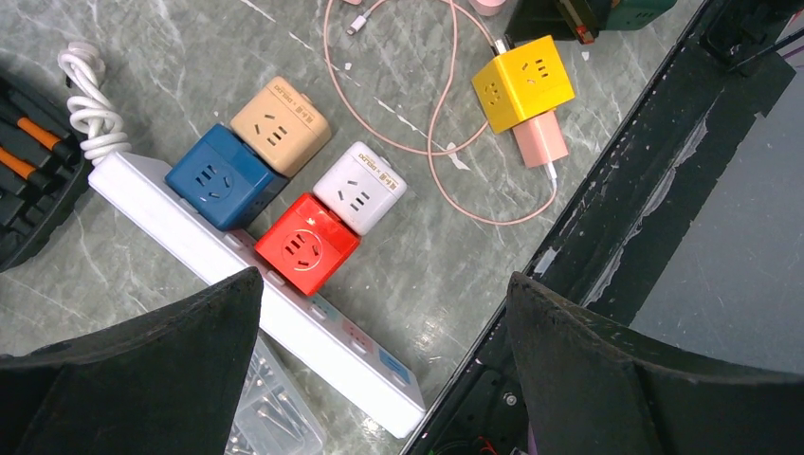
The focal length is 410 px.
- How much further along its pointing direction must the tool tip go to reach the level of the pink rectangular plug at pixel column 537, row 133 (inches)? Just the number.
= 8.4
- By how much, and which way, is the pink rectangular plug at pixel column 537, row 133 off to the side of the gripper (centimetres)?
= 12.4 to the right
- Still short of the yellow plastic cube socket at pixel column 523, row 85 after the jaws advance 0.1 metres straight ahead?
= yes
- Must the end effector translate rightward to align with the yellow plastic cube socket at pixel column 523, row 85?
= yes
